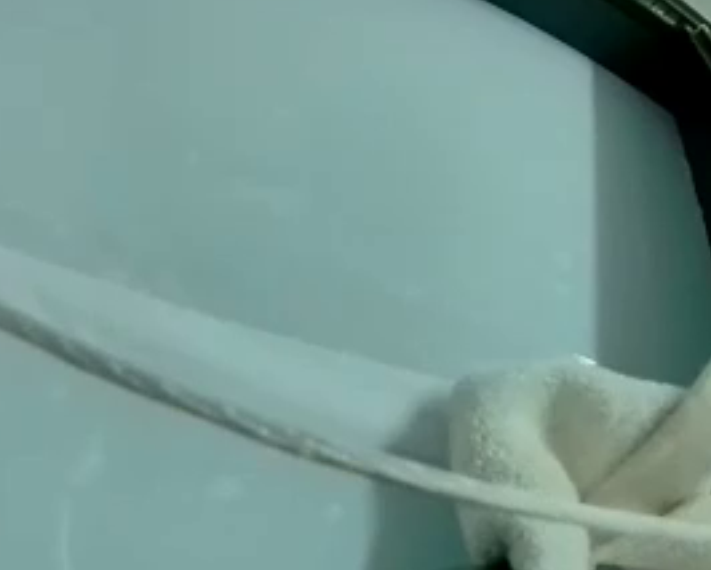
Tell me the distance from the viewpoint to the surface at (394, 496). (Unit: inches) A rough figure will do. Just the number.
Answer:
4
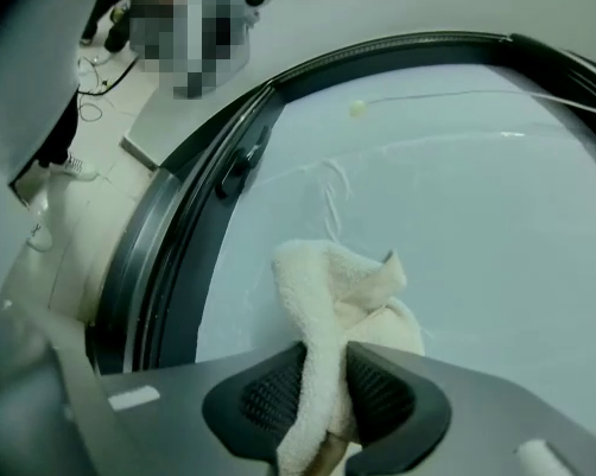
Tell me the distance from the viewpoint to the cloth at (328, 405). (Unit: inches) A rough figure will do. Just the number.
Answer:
3
